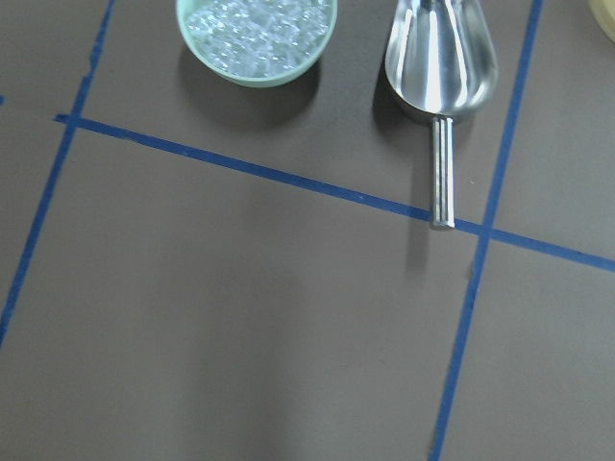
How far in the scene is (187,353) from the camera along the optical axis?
402mm

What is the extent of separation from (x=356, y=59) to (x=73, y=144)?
0.934 ft

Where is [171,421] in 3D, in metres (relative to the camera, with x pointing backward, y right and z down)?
(-0.395, -0.122, 0.171)

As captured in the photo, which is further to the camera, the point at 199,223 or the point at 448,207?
the point at 199,223

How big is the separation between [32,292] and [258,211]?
0.221m

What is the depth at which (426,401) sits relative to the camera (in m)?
0.399

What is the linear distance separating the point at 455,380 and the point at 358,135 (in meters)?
0.243

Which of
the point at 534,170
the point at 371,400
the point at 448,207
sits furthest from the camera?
the point at 534,170

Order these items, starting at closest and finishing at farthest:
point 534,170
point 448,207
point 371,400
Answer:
point 448,207 < point 371,400 < point 534,170

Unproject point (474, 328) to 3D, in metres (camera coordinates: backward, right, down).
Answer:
(-0.406, 0.151, 0.091)

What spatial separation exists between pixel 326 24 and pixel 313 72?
4.9cm

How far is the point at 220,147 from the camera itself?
42.5 centimetres

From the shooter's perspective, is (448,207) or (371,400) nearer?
(448,207)

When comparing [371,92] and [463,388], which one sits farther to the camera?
[371,92]

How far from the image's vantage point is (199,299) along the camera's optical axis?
40.8cm

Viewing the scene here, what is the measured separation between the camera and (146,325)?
1.328 feet

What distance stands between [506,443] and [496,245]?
17.7cm

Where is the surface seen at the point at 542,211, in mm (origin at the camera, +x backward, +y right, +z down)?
(-420, 221, -16)

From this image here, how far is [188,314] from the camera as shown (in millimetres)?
406

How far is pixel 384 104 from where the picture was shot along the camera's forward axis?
16.95 inches

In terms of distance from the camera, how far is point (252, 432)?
395 millimetres

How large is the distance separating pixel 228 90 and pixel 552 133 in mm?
316

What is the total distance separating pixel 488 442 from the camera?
39.5 centimetres
